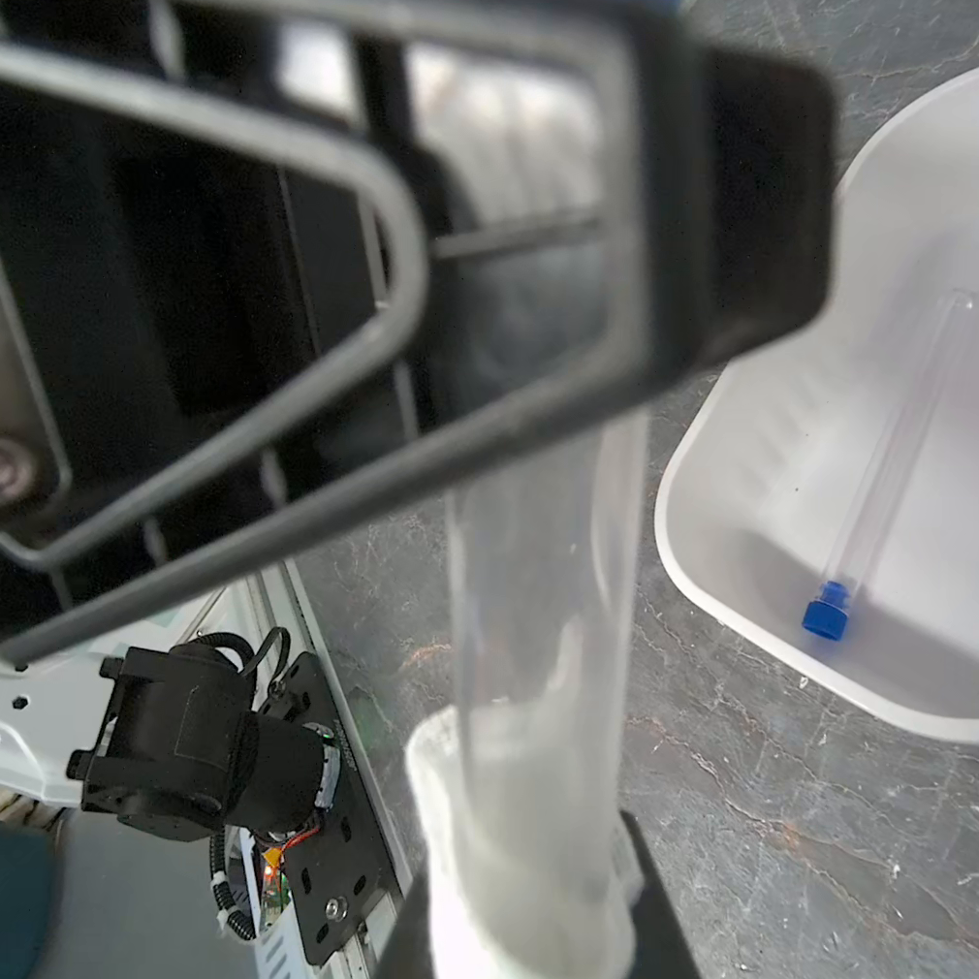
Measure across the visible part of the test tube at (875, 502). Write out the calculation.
Real size ≈ 16.8 cm
Endpoints: (822, 636), (960, 290)
Size in pixels = √((960 - 822)² + (636 - 290)²) = 373 px
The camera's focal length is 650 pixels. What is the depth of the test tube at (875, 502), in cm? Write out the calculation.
Depth = focal length × real size / size in pixels = 650 × 16.8 / 373 = 29.3 cm
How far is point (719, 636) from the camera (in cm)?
31.1
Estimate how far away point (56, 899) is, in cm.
61.8
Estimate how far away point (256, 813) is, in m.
0.383
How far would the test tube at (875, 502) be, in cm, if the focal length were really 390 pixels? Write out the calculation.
Depth = focal length × real size / size in pixels = 390 × 16.8 / 373 = 17.6 cm
